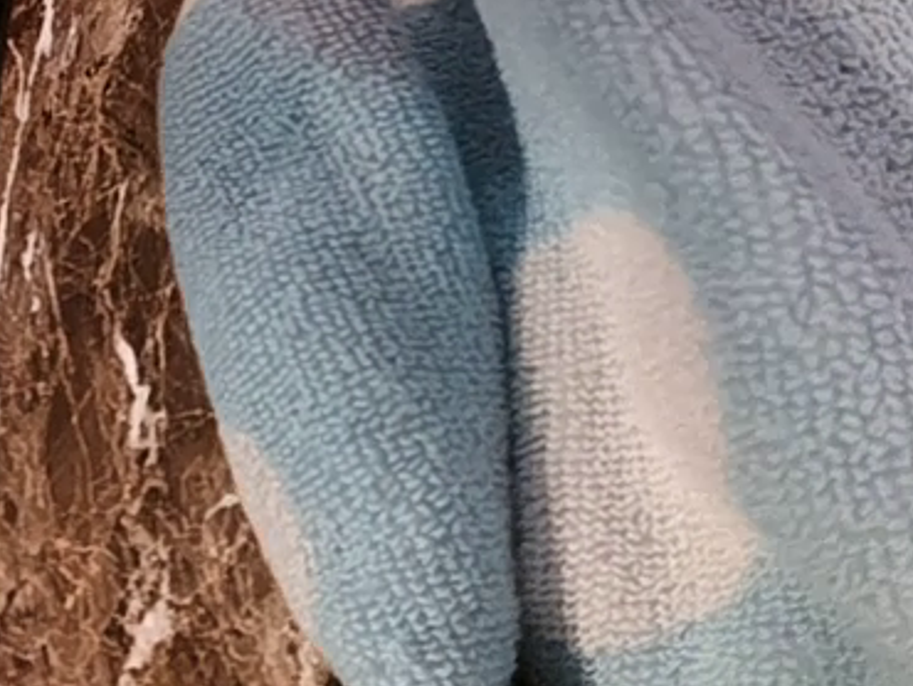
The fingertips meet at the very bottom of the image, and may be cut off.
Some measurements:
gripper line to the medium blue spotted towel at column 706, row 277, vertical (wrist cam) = 5.4 cm up
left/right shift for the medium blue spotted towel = 2.5 cm right
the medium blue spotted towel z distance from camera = 7.3 cm
